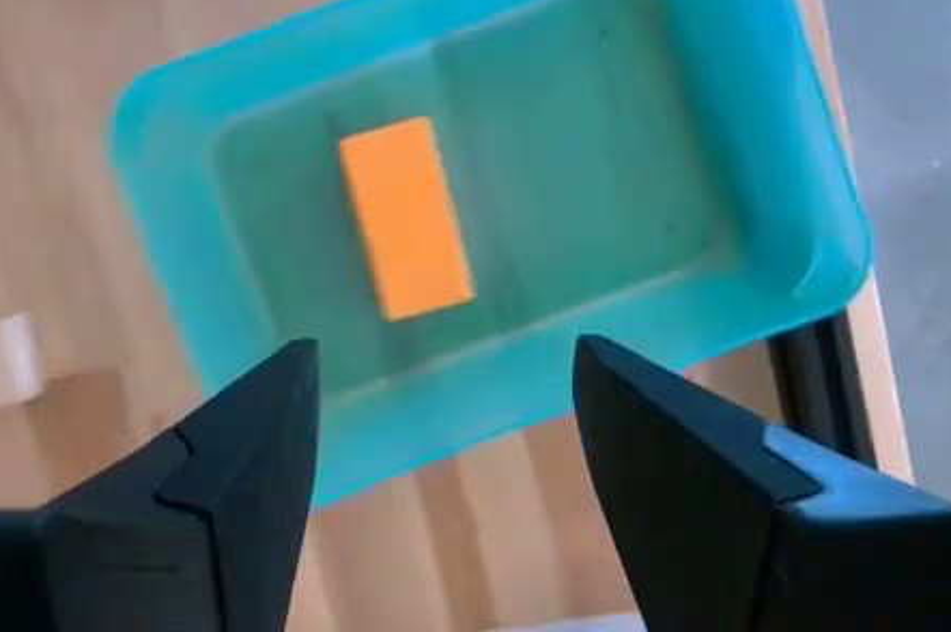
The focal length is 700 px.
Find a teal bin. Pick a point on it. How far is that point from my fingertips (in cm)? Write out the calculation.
Where the fingertips would meet: at (456, 365), depth ≈ 10.9 cm
Teal bin: at (743, 95), depth ≈ 21.9 cm
Ahead = object depth − fingertip depth = 21.9 − 10.9 = 11.0 cm
Right of the fingertips ≈ 10.1 cm
Down from the fingertips ≈ -6.6 cm
Total distance = √(ahead² + right² + down²) = √(11.0² + 10.1² + (-6.6)²) = 16.3 cm
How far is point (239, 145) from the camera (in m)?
0.250
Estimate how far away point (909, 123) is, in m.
1.095
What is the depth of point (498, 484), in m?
0.264
